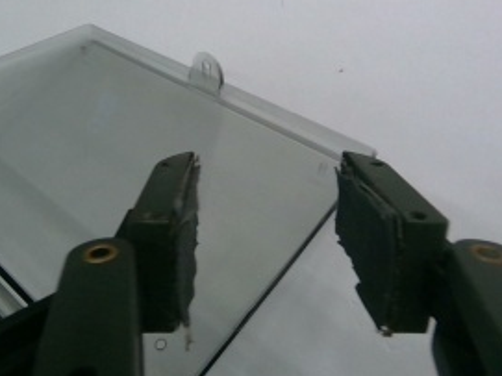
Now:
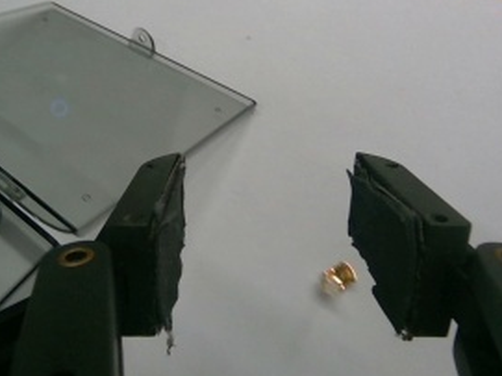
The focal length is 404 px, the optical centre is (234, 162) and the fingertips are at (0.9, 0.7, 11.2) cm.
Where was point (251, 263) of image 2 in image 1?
out of view
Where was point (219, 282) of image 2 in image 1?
out of view
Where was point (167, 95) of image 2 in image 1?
[244, 144]
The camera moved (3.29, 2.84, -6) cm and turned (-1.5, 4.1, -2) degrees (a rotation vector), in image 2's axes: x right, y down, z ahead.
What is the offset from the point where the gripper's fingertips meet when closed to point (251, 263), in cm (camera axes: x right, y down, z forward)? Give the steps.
Match in image 1: out of view, so can't triangulate
Estimated depth ≈ 18.1 cm
Right of the camera = (x − centre x) × depth ÷ focal length = (251 − 234) × 18.1 ÷ 404 = 0.8 cm
Down from the camera = (y − centre y) × depth ÷ focal length = (263 − 162) × 18.1 ÷ 404 = 4.5 cm
Offset = (right, down, depth) − fingertips = (0.8, 4.5, 18.1) − (0.9, 0.7, 11.2) = (-0.1, 3.8, 6.9) cm
Would the fingertips close on that exact spot? no
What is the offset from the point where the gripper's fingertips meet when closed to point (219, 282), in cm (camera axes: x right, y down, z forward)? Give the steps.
Match in image 1: out of view, so can't triangulate
Estimated depth ≈ 17.7 cm
Right of the camera = (x − centre x) × depth ÷ focal length = (219 − 234) × 17.7 ÷ 404 = -0.7 cm
Down from the camera = (y − centre y) × depth ÷ focal length = (282 − 162) × 17.7 ÷ 404 = 5.3 cm
Offset = (right, down, depth) − fingertips = (-0.7, 5.3, 17.7) − (0.9, 0.7, 11.2) = (-1.6, 4.6, 6.5) cm
Would the fingertips close on that exact spot? no
